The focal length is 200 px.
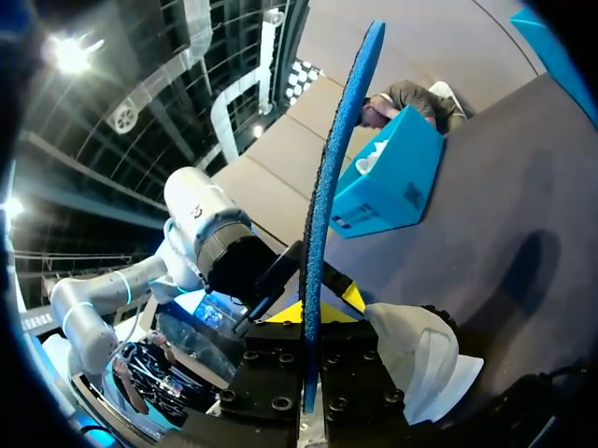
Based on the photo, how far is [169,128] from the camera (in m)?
3.163

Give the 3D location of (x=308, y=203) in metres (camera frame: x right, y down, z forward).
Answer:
(-0.041, -0.293, 2.230)

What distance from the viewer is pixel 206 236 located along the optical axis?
0.721 ft

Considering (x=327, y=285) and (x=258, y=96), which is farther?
(x=258, y=96)

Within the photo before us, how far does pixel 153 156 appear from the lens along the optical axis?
3.264m

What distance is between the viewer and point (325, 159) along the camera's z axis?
6.6cm

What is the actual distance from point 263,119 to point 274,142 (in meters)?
3.783

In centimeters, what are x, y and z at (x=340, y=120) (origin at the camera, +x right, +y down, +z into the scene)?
(1.0, -3.8, 6.1)

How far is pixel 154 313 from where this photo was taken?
1.700 meters

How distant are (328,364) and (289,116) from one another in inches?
108.38

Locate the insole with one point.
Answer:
(327,215)

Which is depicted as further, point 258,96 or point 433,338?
point 258,96

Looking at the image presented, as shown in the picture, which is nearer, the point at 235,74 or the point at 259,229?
the point at 259,229

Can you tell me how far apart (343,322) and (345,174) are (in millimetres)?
698

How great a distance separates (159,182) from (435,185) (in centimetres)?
571.4

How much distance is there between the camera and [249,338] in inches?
2.75

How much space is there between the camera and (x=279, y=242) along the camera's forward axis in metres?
1.908

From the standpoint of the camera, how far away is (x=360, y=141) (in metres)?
2.379
